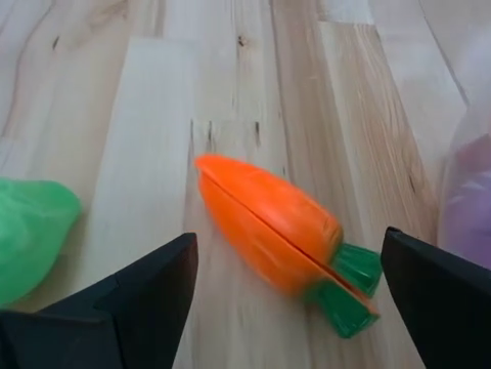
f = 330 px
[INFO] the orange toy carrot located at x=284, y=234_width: 3.5 cm
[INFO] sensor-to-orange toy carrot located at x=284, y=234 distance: 12.2 cm
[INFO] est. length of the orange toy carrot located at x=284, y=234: 8.8 cm
